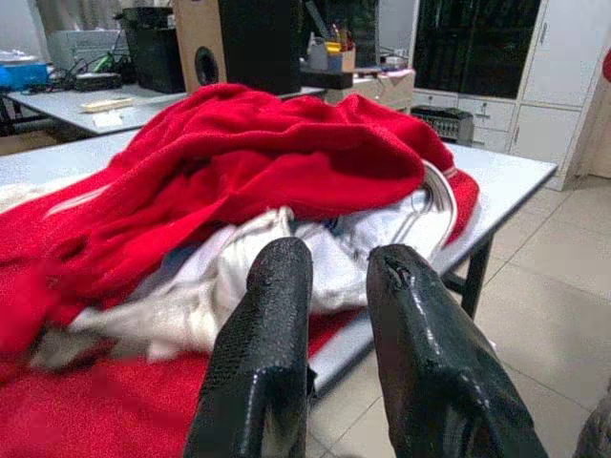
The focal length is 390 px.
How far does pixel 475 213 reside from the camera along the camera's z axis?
0.43m

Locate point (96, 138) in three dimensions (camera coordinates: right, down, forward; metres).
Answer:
(-0.408, -0.178, 0.745)

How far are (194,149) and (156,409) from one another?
0.529 feet

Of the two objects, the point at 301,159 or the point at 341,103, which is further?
the point at 341,103

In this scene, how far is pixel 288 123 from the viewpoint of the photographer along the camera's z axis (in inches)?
11.94

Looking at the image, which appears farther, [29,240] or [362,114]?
[362,114]

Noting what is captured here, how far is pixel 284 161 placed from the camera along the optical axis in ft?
0.91

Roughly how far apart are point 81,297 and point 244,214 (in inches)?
4.19

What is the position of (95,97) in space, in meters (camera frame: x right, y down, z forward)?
(-0.541, -0.339, 0.981)

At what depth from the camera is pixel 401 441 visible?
6.7 centimetres

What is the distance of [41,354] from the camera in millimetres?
221

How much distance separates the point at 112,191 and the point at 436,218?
0.25 metres

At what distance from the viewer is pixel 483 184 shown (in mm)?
507

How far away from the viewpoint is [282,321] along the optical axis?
0.216 feet

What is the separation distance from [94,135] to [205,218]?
26.93 inches

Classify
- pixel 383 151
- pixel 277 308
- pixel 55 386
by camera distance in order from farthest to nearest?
pixel 383 151, pixel 55 386, pixel 277 308

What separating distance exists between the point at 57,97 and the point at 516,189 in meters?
1.07

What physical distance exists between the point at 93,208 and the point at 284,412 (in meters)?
0.22

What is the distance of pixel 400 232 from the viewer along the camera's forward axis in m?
0.32

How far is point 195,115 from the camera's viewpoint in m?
0.30

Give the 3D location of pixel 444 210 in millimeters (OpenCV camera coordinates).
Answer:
(123, -18, 347)

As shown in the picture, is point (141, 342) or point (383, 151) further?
point (383, 151)

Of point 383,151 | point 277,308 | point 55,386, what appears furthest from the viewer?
point 383,151
